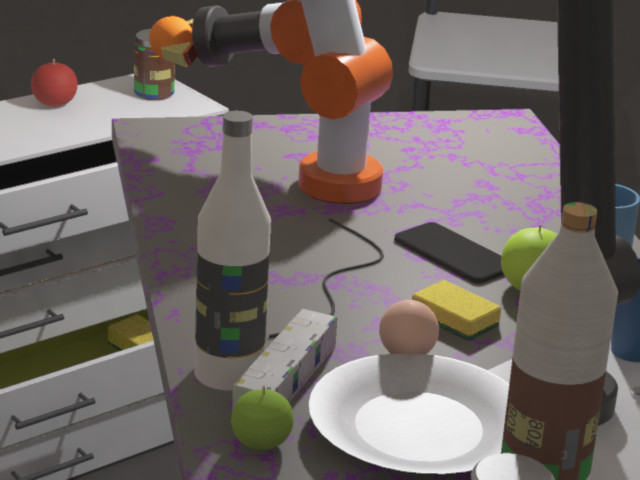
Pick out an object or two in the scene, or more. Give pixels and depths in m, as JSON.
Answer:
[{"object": "ball", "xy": [409, 328], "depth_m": 1.761}, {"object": "box", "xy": [291, 356], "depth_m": 1.716}]

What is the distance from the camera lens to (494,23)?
383.4cm

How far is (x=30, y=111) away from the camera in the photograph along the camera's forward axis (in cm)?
282.5

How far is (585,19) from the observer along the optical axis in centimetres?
156.1

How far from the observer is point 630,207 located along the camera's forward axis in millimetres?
1937

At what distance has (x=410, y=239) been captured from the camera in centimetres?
206.1

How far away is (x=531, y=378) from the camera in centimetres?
147.7

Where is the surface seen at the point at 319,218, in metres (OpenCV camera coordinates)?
(-0.001, -0.028, 2.123)

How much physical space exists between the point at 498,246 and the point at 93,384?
97.0 cm

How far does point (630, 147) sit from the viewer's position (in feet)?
14.424

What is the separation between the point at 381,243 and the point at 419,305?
29.5 centimetres

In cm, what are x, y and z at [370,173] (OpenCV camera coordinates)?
(6.9, -9.0, 217.8)

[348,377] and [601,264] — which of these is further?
[348,377]

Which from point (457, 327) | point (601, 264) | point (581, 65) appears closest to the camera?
point (601, 264)

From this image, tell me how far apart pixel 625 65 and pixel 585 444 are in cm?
364.3

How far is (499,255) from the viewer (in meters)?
2.033

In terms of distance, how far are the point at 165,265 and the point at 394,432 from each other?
1.476 ft

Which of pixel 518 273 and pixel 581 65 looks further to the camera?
pixel 518 273
